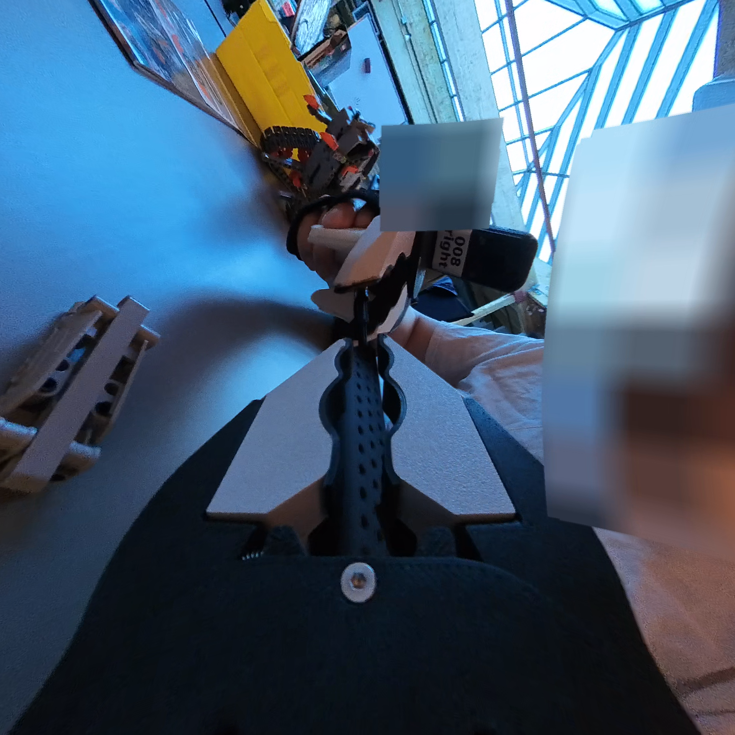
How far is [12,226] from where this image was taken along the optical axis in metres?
0.11

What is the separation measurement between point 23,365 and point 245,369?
109mm

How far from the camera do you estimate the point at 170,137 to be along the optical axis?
243 millimetres

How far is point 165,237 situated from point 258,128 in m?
0.46

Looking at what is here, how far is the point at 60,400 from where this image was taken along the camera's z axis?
3.51 inches

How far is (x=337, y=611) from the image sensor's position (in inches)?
1.85

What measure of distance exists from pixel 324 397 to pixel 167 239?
0.549 ft

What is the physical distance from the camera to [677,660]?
0.686 feet

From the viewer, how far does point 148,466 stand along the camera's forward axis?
0.12 meters

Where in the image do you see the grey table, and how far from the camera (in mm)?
[119,199], 167 mm

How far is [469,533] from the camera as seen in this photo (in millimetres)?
60

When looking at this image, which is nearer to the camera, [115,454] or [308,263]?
[115,454]

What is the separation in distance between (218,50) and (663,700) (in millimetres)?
722

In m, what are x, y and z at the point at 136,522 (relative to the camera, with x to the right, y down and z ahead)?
(-0.047, 0.032, 0.063)

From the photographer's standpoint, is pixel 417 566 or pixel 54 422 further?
pixel 54 422

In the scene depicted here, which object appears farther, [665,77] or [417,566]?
[665,77]

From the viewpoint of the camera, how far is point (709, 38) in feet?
13.55

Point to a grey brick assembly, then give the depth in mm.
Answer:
[67, 389], 91 mm

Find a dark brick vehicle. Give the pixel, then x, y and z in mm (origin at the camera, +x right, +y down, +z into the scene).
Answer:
(318, 159), at (-72, -303, 449)

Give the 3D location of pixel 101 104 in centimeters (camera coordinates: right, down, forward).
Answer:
(-16.1, -15.9, 18.6)
